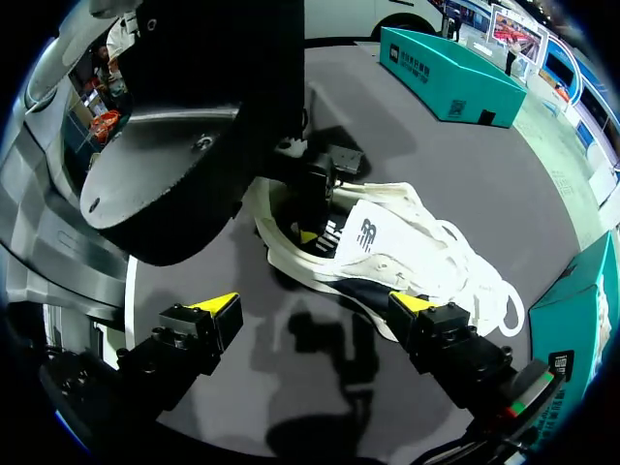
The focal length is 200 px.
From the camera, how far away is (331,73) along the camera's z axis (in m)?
0.47

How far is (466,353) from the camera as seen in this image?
4.4 cm

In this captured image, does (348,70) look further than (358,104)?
Yes

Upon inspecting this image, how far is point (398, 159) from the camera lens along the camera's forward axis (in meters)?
0.29

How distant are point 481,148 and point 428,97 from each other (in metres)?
0.16

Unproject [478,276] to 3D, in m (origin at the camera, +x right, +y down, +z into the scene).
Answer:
(0.191, 0.063, 0.178)

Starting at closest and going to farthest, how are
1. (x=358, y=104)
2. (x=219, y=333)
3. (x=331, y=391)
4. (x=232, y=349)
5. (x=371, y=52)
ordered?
(x=219, y=333), (x=331, y=391), (x=232, y=349), (x=358, y=104), (x=371, y=52)

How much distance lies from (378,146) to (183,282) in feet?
1.19

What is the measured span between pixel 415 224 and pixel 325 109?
0.984ft

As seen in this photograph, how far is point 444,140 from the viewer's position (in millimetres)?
310

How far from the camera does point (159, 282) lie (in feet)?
0.78

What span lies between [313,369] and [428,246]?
176mm

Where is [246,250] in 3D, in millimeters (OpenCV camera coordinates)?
(-86, 35, 249)

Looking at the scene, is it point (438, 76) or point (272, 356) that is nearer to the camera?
point (272, 356)

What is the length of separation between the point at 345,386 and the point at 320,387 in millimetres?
27

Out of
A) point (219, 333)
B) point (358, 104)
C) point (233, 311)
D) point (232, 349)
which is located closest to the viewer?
point (219, 333)

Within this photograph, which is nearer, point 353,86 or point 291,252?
point 291,252

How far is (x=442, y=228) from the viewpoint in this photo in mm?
200

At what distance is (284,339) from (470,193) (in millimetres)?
334

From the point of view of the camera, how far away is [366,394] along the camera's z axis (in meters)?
0.16

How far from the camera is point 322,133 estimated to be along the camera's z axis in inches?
13.24

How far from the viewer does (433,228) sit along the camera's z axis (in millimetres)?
196

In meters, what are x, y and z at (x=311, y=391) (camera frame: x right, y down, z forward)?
(-0.003, 0.181, 0.165)
